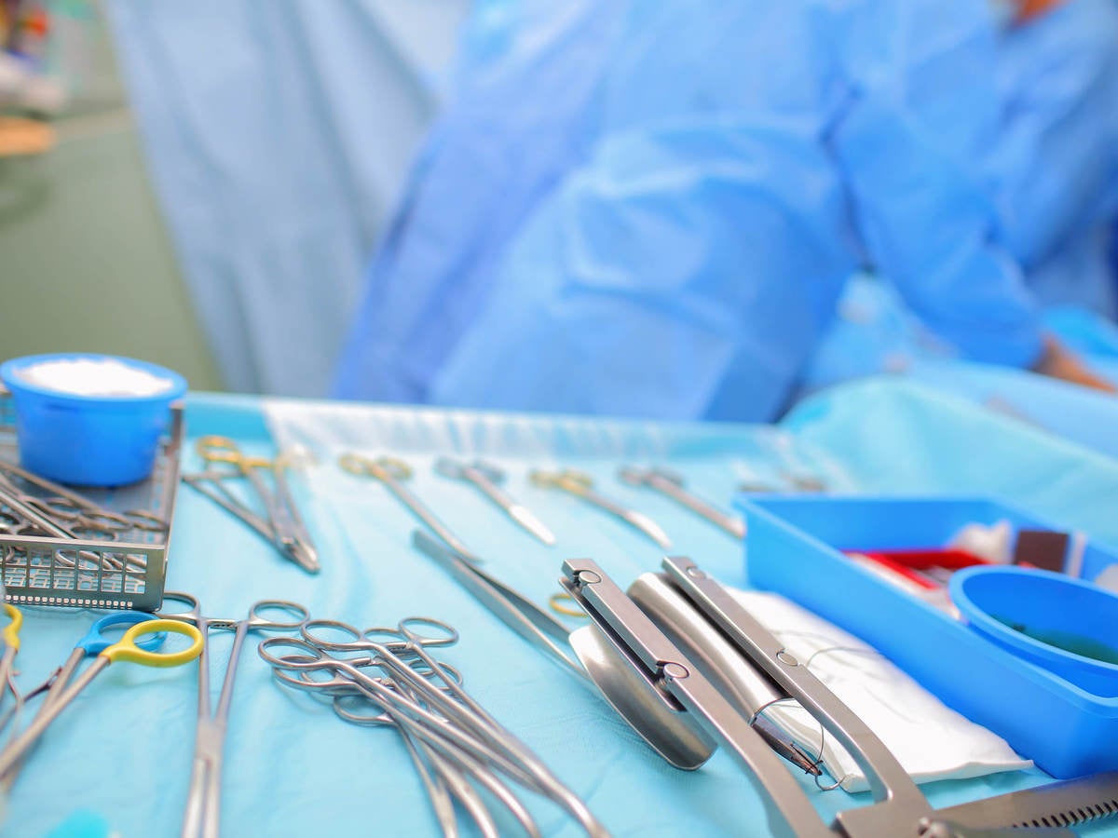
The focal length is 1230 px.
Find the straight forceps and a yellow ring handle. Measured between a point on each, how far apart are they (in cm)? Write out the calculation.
Straight forceps: pixel (505, 603), depth ≈ 73.1 cm
Yellow ring handle: pixel (156, 657), depth ≈ 63.2 cm
Difference across the image ≈ 17.5 cm
Depth difference = 73.1 - 63.2 = 9.9 cm
Straight-line distance = √(difference across the image² + depth difference²) = √(17.5² + 9.9²) = 20.1 cm
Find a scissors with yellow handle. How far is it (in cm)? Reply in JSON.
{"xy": [407, 497], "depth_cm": 89.1}
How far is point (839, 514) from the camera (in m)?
0.90
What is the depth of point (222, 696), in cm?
61.5
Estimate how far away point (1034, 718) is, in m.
0.68
